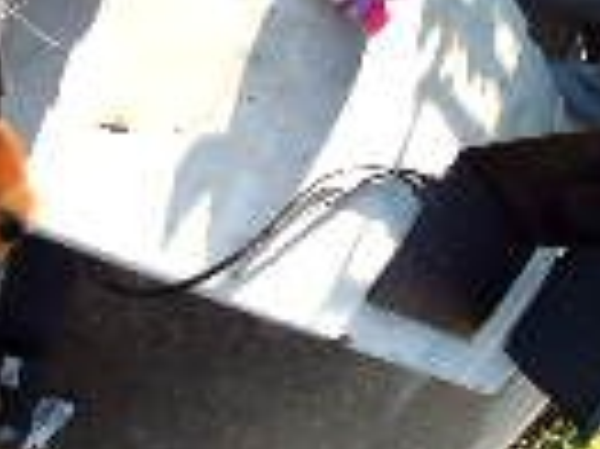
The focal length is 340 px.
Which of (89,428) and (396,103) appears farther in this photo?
(89,428)

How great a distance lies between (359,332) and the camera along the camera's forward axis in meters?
0.525

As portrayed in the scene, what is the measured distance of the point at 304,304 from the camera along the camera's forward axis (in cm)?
45.4

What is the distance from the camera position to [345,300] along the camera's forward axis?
19.03 inches

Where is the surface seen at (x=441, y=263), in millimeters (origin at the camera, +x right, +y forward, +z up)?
(218, 516, -55)

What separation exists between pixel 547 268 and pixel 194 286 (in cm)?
79.5

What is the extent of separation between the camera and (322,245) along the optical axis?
42.8 cm

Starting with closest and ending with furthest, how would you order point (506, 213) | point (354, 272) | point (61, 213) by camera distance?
point (61, 213) → point (354, 272) → point (506, 213)

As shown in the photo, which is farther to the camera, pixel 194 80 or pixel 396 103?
pixel 396 103

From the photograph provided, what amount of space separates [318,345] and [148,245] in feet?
3.258

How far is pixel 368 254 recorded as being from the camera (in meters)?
0.467

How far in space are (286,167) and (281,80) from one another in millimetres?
89

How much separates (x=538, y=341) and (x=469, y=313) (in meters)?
0.264

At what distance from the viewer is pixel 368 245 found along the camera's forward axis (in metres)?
0.460

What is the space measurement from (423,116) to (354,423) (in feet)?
5.069

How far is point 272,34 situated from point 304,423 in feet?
4.830

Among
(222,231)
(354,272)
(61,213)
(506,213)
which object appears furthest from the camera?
(506,213)

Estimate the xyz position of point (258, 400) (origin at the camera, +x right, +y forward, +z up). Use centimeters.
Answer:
(-14.2, 118.6, -65.8)

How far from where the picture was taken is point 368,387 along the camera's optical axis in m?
1.436

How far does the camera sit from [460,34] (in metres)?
0.408

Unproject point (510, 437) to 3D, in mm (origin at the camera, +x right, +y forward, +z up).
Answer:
(2342, 2974, -2137)

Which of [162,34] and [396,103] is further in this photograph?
[396,103]

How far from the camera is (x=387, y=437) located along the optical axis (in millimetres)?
1713
